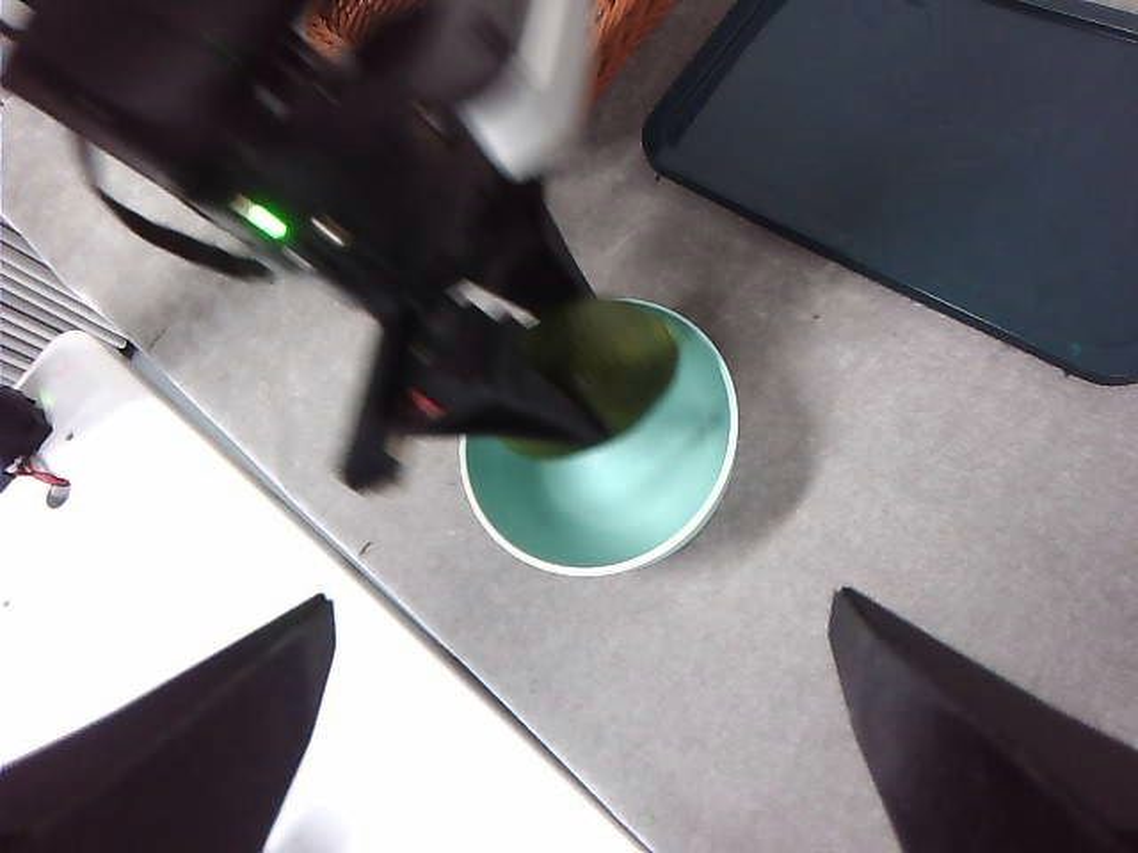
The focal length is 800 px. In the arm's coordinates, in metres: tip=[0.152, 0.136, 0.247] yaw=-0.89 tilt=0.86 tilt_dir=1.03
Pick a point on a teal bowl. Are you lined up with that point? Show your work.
Teal bowl: at (610, 507)
Spot straight below the gripper: (791, 721)
Offset right in the picture ≈ -0.072 m
Offset up in the picture ≈ 0.093 m
Picture right, in the arm's axes = (cos(yaw), sin(yaw)) = (cos(-0.89), sin(-0.89)) = (0.629, -0.777)
Picture up, in the arm's axes = (-sin(yaw), cos(yaw)) = (0.777, 0.629)
Move = offset right × picture right + offset up × picture up = -0.072 × (0.629, -0.777) + 0.093 × (0.777, 0.629) = (0.027, 0.114) m
Target = tip + move = (0.152, 0.136) + (0.027, 0.114) = (0.179, 0.250) m
Distance to move = √(0.027² + 0.114²) = 0.117 m
Lined up (within 0.02 m)? 0.117 ≥ 0.02, so no
